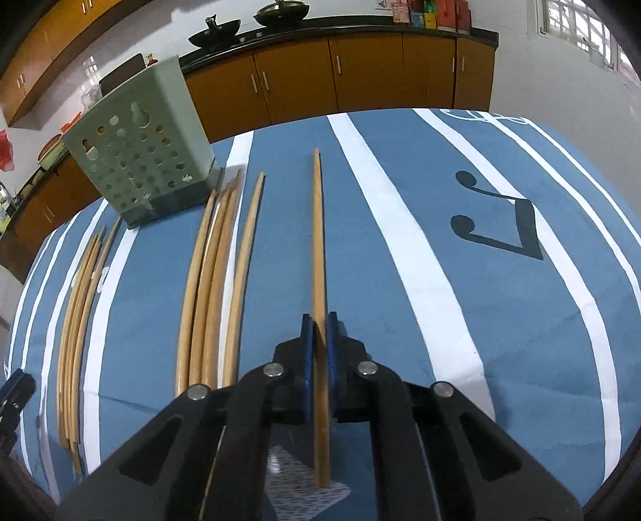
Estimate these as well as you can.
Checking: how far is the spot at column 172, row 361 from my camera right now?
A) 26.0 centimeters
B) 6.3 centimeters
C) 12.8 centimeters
C
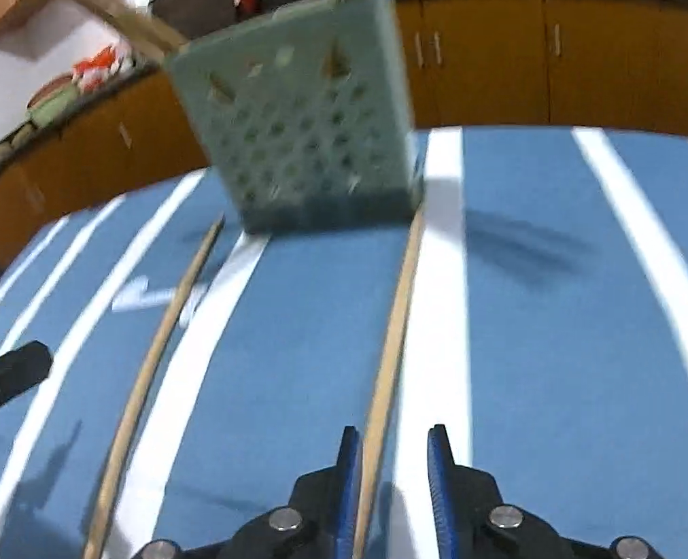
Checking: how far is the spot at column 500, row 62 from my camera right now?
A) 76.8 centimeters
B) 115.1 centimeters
B
